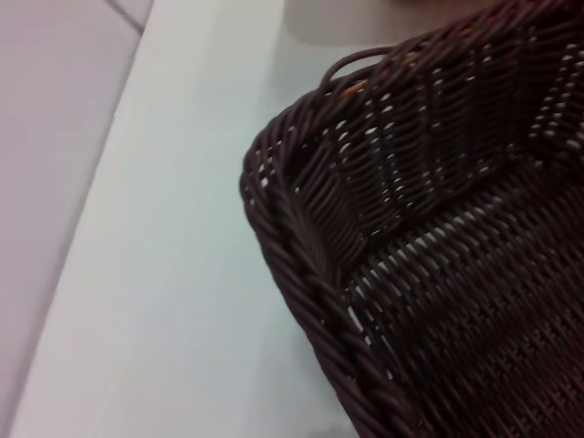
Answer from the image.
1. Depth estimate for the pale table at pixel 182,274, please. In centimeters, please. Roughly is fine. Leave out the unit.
42
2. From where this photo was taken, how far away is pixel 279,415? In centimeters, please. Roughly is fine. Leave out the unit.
35
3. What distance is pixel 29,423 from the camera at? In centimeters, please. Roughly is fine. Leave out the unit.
44
